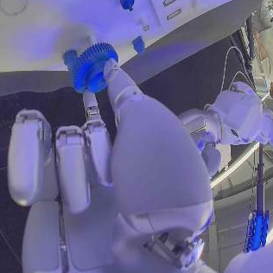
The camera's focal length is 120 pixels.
Does the surface at (x=205, y=41) fall at a range of less than 90 cm from the camera? Answer: Yes.
Measure the straight-line distance from the surface at (x=54, y=58) to the surface at (x=31, y=54). In cm, please. Answer: 4 cm.
What's the camera's distance to the surface at (x=54, y=58)? In cm, please. Answer: 12 cm.
What's the range from the camera to the surface at (x=137, y=16)? In cm, please. Answer: 12 cm.
